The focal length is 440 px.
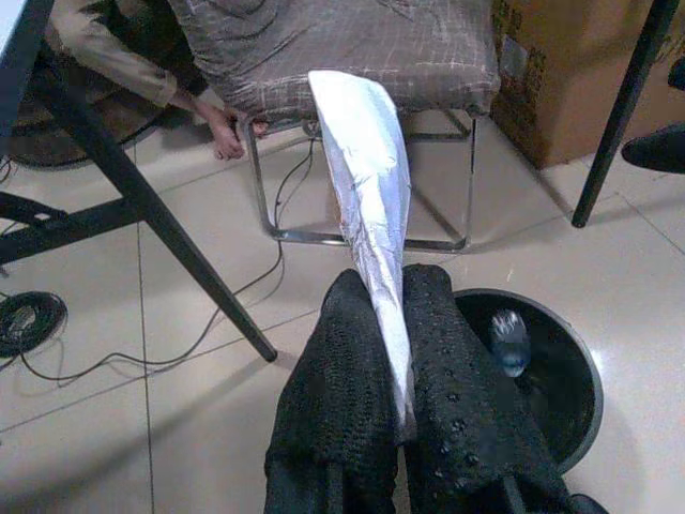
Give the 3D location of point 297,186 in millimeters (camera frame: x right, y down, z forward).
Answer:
(-122, -173, 1061)

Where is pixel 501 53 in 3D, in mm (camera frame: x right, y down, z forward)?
(342, -455, 963)

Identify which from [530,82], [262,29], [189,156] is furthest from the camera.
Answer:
[189,156]

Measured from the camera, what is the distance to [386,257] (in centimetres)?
7.5

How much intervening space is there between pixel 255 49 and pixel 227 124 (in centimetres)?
49.8

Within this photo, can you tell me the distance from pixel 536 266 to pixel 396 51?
1.608 ft

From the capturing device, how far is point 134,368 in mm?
860

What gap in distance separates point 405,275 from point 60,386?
3.299 feet

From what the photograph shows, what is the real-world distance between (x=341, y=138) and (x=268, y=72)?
0.63 m

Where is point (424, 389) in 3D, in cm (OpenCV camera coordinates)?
(1.1, 1.8, 6.1)

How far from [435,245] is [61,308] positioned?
82.6cm

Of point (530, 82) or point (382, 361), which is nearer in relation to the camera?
point (382, 361)

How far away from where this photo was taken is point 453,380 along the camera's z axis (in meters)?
0.06

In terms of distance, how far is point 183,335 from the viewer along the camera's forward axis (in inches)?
34.74

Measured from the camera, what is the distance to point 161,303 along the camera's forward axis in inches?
36.65

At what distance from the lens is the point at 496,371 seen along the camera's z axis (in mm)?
66

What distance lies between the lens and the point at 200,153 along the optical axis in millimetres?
1174

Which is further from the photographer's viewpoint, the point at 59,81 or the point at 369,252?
the point at 59,81

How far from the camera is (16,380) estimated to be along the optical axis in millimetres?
883

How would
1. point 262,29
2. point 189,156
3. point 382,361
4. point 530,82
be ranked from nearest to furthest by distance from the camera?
point 382,361, point 262,29, point 530,82, point 189,156

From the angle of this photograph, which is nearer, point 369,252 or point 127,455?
point 369,252

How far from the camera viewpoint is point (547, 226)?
901mm

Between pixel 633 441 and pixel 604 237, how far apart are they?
391mm
